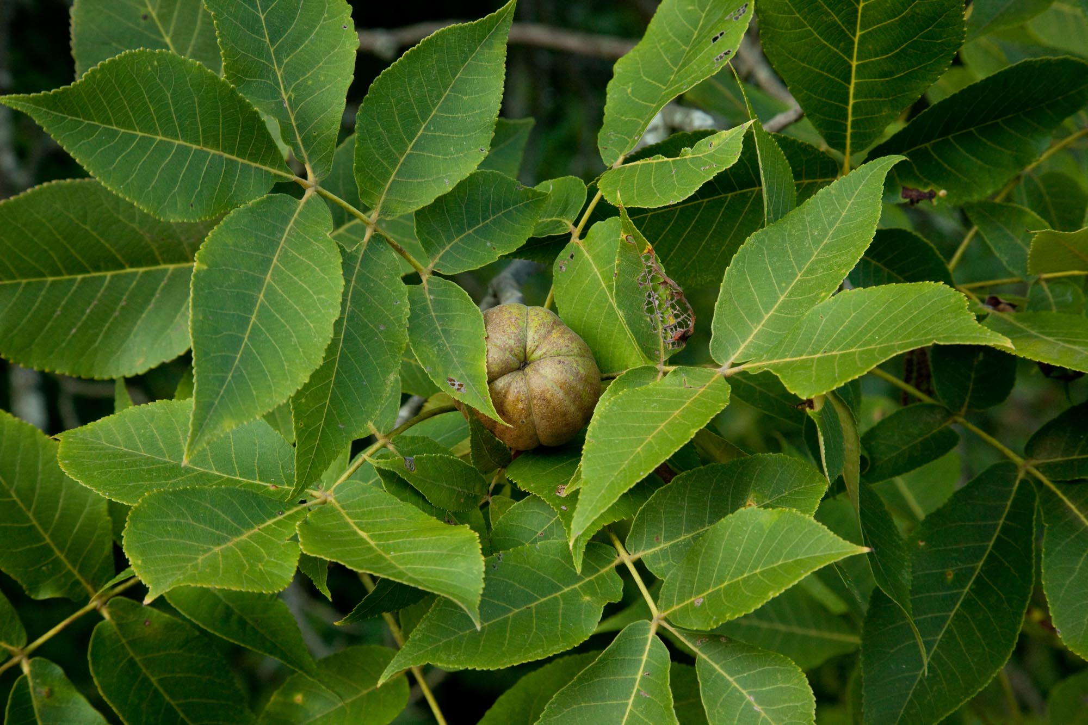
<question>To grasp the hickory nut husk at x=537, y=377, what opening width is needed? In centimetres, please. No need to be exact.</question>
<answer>4cm</answer>
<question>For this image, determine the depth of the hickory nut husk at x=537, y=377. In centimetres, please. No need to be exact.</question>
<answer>37cm</answer>
